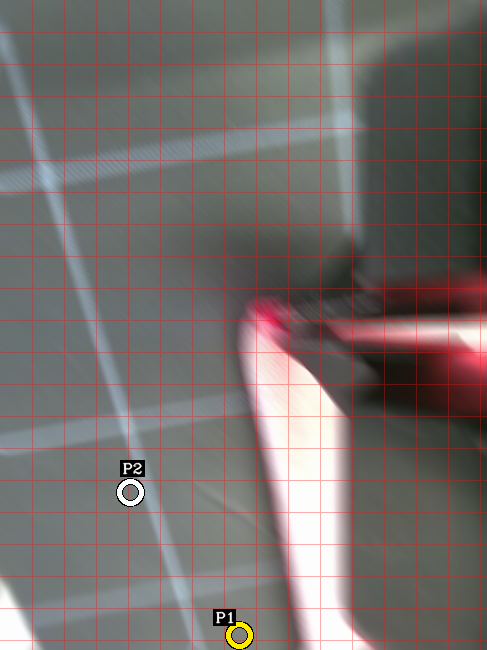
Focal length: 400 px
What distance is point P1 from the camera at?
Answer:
22.4 centimeters.
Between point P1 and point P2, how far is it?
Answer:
Looks like 11.6 centimeters.
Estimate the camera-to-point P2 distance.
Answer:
Looks like 18.7 centimeters.
